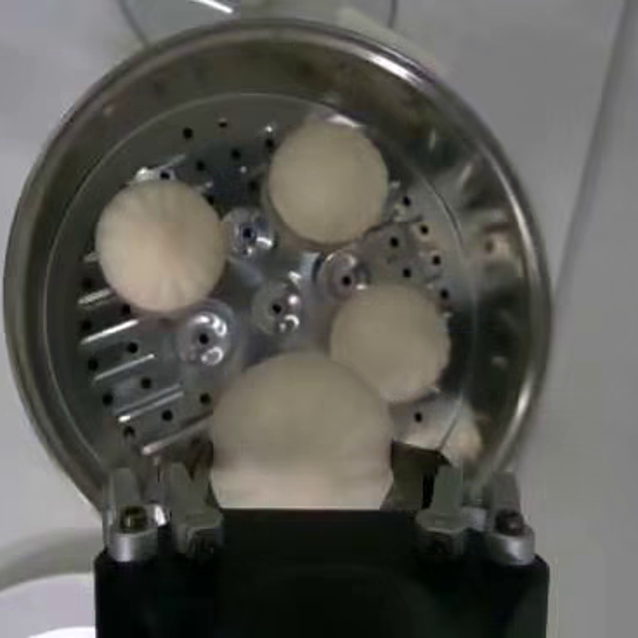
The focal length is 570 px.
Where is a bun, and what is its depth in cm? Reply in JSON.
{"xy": [300, 429], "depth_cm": 22.6}
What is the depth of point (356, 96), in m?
0.356
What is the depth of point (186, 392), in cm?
34.2
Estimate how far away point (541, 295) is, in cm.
31.8
